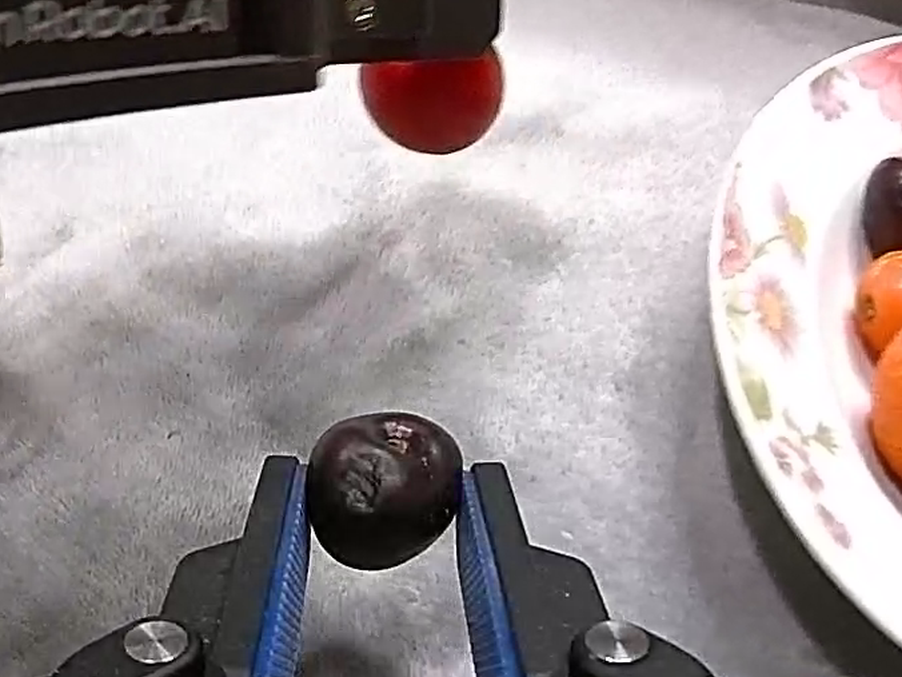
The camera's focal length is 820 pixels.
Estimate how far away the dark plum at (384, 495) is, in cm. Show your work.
Physical span: about 2.4 cm
Edge pixels: (384, 413), (384, 570)
Apparent span = 570 - 413 = 157 px
Distance from the camera = focal length * physical span / apparent span = 820 * 2.4 / 157 = 12.5 cm
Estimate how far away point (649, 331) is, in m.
0.174
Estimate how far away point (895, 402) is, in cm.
12.5
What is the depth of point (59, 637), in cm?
14.9
